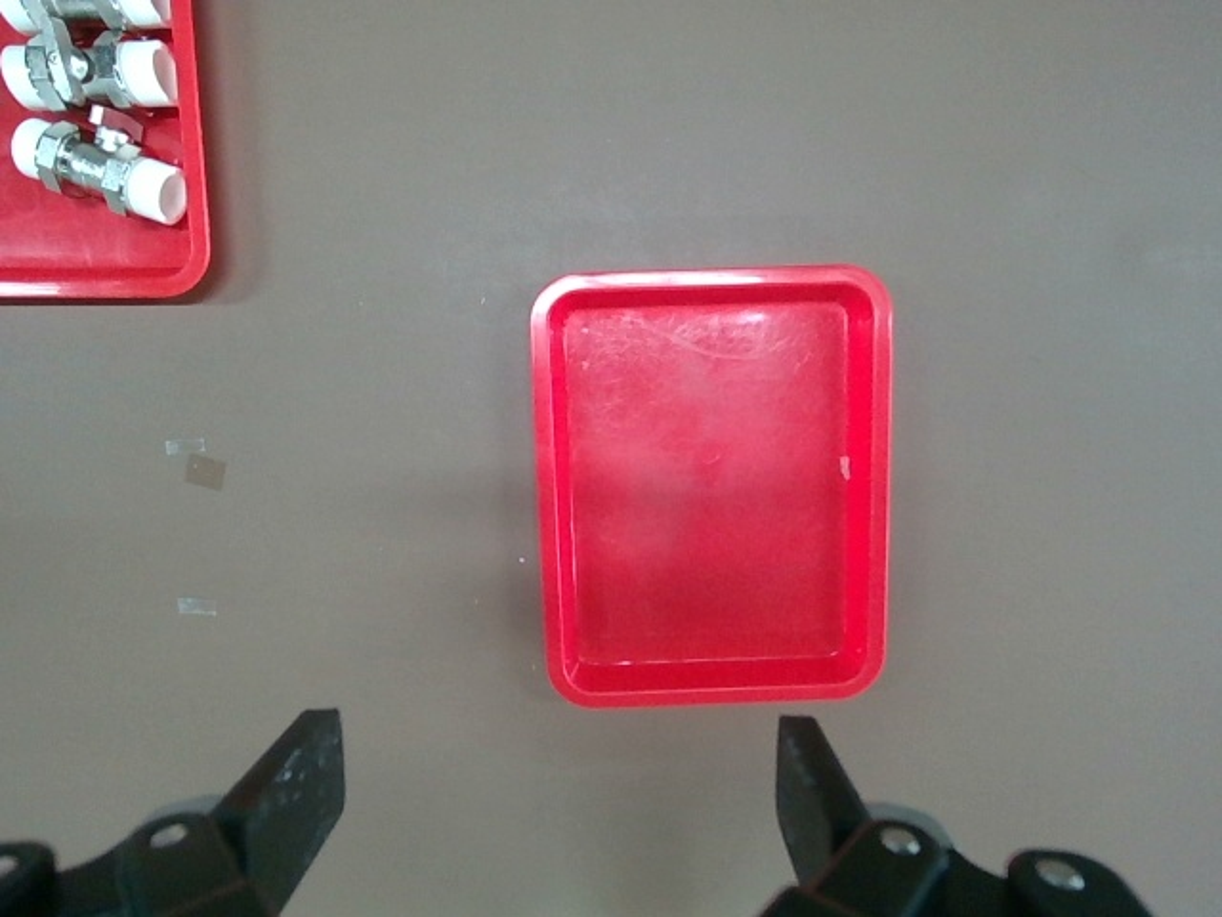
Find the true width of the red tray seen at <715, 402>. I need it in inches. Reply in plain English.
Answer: Side to side, the width of the red tray seen at <715, 402> is about 10.4 in.
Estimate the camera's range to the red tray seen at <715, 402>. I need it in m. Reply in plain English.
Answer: The range from the camera to the red tray seen at <715, 402> is 0.578 m.
